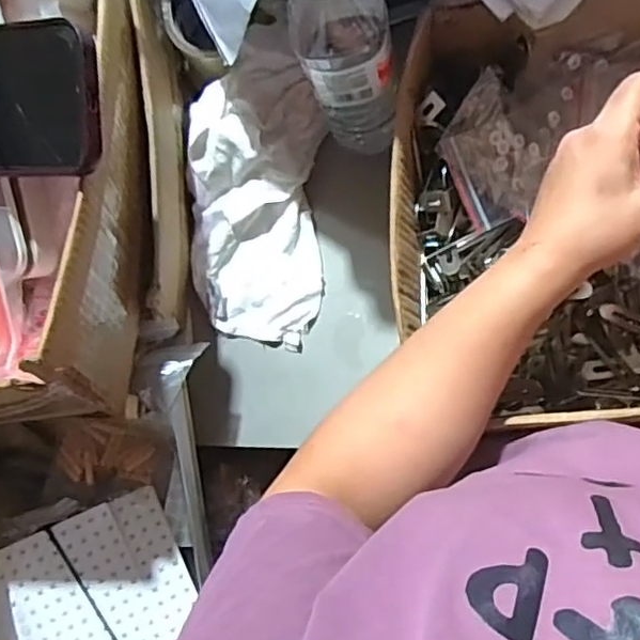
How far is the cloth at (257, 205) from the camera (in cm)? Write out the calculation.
Edges: (257, 23), (257, 341)
True size ≈ 28.0 cm
Size in the image = 341 - 23 = 318 px
Focal length ≈ 640 px
Depth = focal length * true size / size in the image = 640 * 28.0 / 318 = 56.4 cm
